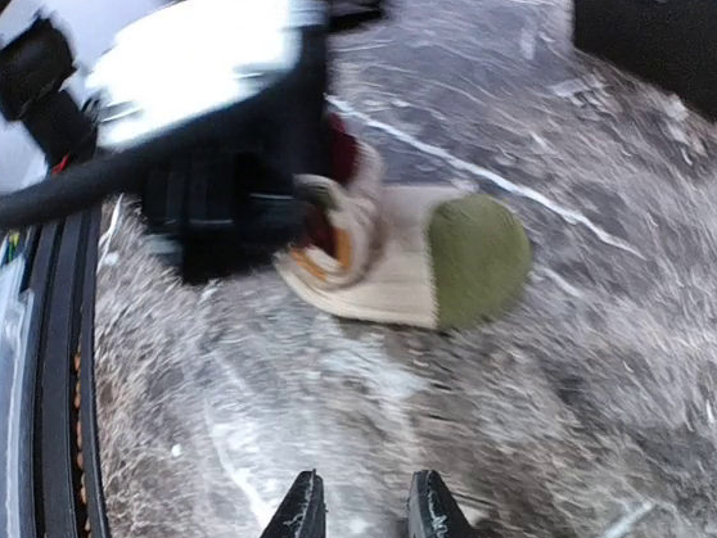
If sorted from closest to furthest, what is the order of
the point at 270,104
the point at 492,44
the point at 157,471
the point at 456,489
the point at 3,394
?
1. the point at 270,104
2. the point at 456,489
3. the point at 157,471
4. the point at 3,394
5. the point at 492,44

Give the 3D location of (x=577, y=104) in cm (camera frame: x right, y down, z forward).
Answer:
(12.8, -9.7, 22.4)

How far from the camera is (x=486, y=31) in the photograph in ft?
1.030

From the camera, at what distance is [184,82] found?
0.253ft

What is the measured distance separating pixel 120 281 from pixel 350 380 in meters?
0.155

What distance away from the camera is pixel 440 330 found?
0.159 metres

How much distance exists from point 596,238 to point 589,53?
182mm

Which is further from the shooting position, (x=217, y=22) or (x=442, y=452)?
(x=442, y=452)

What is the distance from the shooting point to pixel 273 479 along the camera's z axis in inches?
5.45

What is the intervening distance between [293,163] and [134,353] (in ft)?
0.537

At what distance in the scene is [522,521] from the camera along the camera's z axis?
11.0cm

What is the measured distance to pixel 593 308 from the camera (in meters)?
0.147

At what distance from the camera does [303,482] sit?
0.085 m

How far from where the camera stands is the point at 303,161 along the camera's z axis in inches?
3.09

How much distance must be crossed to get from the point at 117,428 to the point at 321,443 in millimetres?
97

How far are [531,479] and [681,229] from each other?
0.413ft

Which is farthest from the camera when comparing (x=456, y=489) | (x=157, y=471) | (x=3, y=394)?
(x=3, y=394)

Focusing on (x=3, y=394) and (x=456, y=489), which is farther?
(x=3, y=394)

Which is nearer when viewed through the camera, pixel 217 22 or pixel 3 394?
pixel 217 22

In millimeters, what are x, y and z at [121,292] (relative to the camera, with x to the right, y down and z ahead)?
(-132, 13, 222)

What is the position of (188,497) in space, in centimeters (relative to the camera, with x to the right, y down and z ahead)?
(-6.3, 8.4, 14.0)

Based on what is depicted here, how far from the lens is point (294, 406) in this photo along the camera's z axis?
15.5 centimetres

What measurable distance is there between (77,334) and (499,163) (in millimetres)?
244
